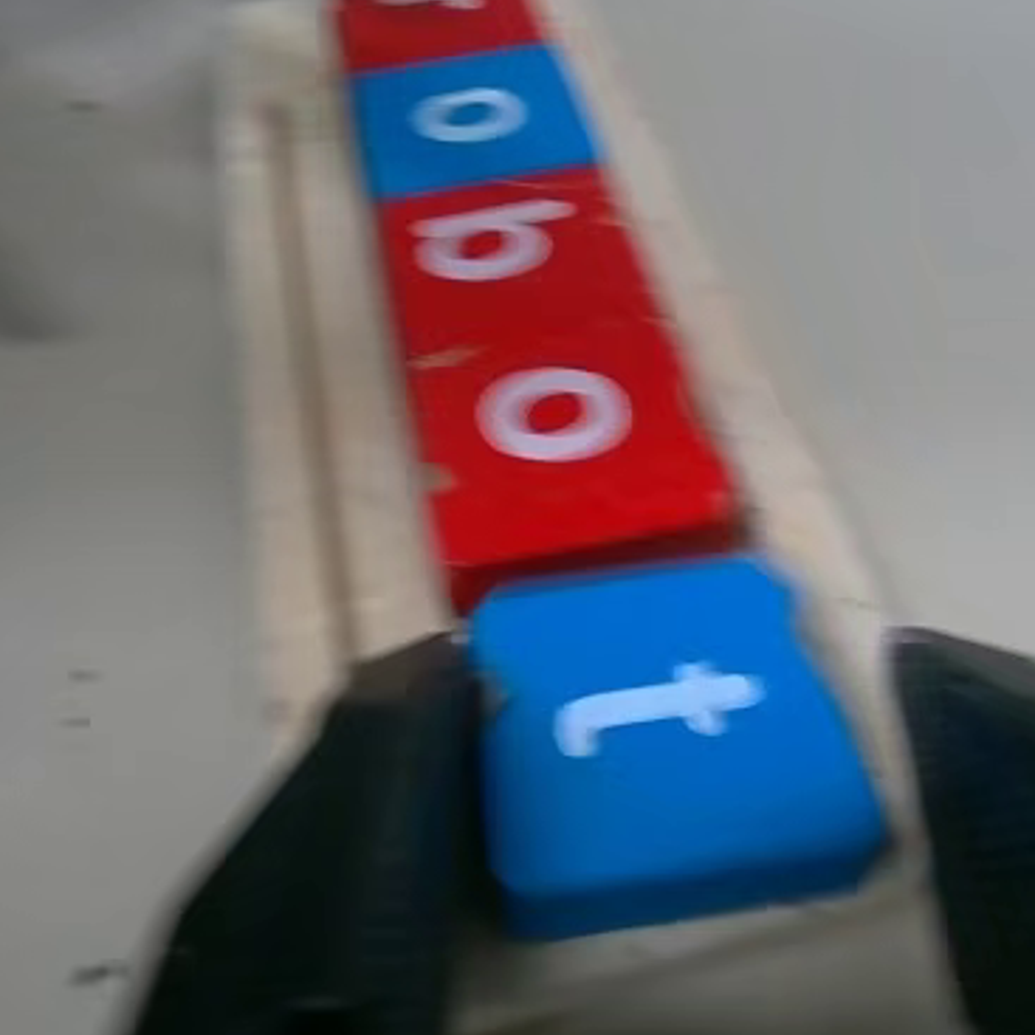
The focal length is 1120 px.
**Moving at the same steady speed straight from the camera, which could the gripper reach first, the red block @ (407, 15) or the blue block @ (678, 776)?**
the blue block

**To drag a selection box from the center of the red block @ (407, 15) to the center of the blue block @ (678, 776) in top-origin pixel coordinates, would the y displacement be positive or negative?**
positive

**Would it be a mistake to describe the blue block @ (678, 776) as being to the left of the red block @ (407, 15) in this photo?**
yes

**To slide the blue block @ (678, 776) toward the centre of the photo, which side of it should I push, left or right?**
right

